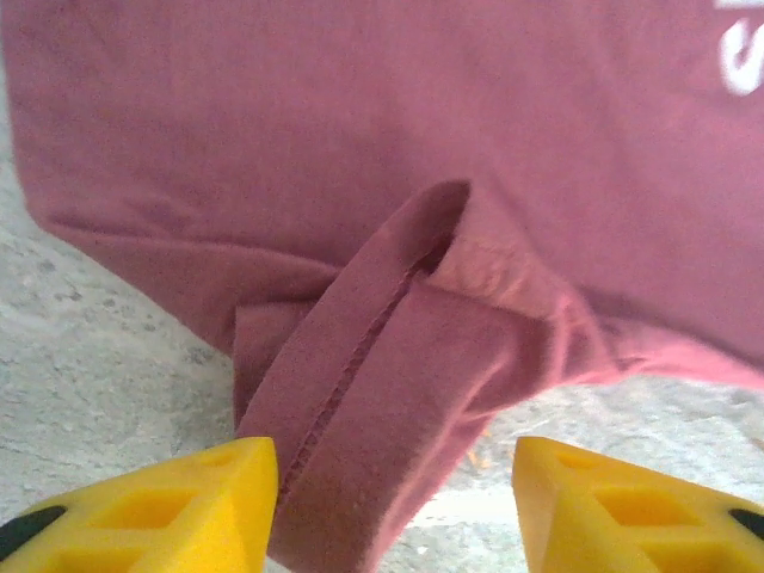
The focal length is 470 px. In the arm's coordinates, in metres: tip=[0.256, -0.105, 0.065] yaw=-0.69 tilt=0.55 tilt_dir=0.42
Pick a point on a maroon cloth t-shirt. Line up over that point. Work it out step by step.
Maroon cloth t-shirt: pixel (358, 145)
Going straight down, the gripper lands at: (377, 443)
Error right in the image ≈ 0.002 m
Error up in the image ≈ 0.079 m
Image right, in the arm's axes = (cos(yaw), sin(yaw)) = (cos(-0.69), sin(-0.69)) = (0.771, -0.637)
Image up, in the arm's axes = (-sin(yaw), cos(yaw)) = (0.637, 0.771)
Move = error right * image right + error up * image up = 0.002 * (0.771, -0.637) + 0.079 * (0.637, 0.771) = (0.052, 0.060) m
Goal = tip + move = (0.256, -0.105) + (0.052, 0.060) = (0.308, -0.045) m
Length of the move = sqrt(0.052^2 + 0.060^2) = 0.079 m
Lined up already (within 0.02 m)? 0.079 >= 0.02, so no
